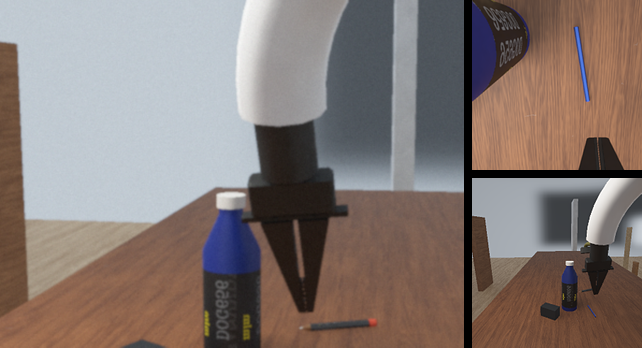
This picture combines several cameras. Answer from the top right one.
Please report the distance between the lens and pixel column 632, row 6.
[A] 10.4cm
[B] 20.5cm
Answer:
[B]
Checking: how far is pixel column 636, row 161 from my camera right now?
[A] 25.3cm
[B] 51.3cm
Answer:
[A]
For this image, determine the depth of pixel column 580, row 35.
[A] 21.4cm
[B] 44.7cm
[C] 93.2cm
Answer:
[A]
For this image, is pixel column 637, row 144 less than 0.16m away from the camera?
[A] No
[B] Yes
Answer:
[A]
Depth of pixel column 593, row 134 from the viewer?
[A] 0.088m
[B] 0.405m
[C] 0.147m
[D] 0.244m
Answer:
[D]
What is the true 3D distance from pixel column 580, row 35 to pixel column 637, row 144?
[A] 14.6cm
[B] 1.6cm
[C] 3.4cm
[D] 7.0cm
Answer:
[A]
